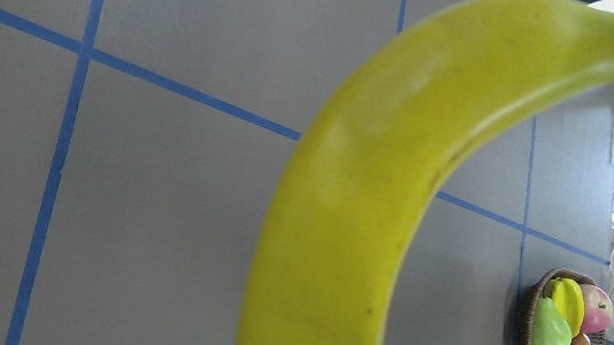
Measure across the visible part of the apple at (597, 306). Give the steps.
True size ~ 7.7 cm
Edge pixels: (597, 286), (597, 331)
Apparent size = 331 - 286 = 45 px
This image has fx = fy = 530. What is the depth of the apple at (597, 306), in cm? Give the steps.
Depth = focal length * true size / apparent size = 530 * 7.7 / 45 = 90.7 cm
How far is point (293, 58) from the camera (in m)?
0.593
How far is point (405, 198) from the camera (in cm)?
11.6
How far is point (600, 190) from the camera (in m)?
1.133
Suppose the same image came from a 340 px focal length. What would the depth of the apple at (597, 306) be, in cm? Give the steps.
Depth = focal length * true size / apparent size = 340 * 7.7 / 45 = 58.2 cm
